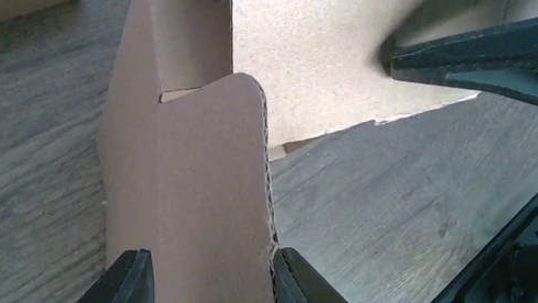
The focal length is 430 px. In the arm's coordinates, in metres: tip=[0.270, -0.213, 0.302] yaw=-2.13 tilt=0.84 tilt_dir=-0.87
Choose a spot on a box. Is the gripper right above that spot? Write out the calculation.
Box: pixel (253, 38)
Going straight down, the gripper lands at: (210, 273)
Gap right in the image ≈ 0.013 m
Gap up in the image ≈ 0.061 m
Image right, in the arm's axes = (cos(yaw), sin(yaw)) = (cos(-2.13), sin(-2.13)) = (-0.531, -0.848)
Image up, in the arm's axes = (-sin(yaw), cos(yaw)) = (0.848, -0.531)
Move = gap right × image right + gap up × image up = 0.013 × (-0.531, -0.848) + 0.061 × (0.848, -0.531) = (0.045, -0.043) m
Target = tip + move = (0.270, -0.213) + (0.045, -0.043) = (0.315, -0.256) m
Distance to move = √(0.045² + (-0.043)²) = 0.062 m
Lined up (within 0.02 m)? 0.062 ≥ 0.02, so no
